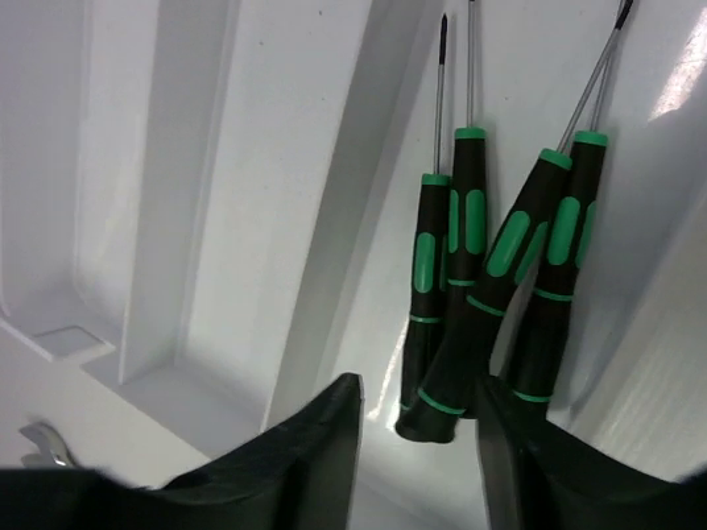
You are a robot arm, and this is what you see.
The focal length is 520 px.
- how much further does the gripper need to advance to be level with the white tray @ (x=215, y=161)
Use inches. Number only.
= 4.4
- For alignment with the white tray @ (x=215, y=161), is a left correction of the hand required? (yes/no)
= Yes
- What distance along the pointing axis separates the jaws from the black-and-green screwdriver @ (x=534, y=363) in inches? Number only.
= 0.7
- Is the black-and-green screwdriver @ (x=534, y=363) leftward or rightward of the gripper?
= right
